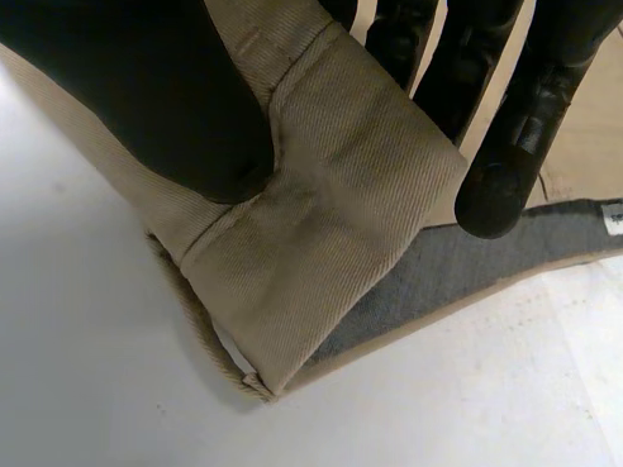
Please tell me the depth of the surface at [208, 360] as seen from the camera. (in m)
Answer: Approximately 0.148 metres.
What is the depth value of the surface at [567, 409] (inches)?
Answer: Approximately 7.9 inches.
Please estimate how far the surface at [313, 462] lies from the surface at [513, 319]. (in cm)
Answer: The distance is about 10.3 centimetres.
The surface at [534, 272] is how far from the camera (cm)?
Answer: It's roughly 21.6 centimetres from the lens.
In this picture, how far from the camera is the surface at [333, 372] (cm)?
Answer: Estimated at 16.0 centimetres.
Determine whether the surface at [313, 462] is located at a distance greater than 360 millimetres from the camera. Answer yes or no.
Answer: No.
